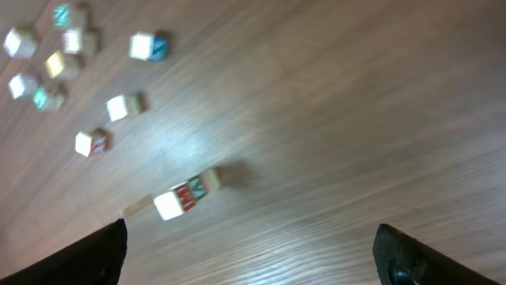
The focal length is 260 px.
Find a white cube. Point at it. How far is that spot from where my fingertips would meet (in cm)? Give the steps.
Where the fingertips would meet: at (249, 236), depth ≈ 9.5 cm
White cube: at (20, 43), depth ≈ 44.9 cm
Ahead = object depth - fingertip depth = 44.9 - 9.5 = 35.4 cm
Right of the fingertips ≈ -40.7 cm
Down from the fingertips ≈ -20.8 cm
Distance = √(ahead² + right² + down²) = √(35.4² + (-40.7)² + (-20.8)²) = 57.8 cm
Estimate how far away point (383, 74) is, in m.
0.274
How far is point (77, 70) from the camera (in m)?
0.438
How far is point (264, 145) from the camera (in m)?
0.338
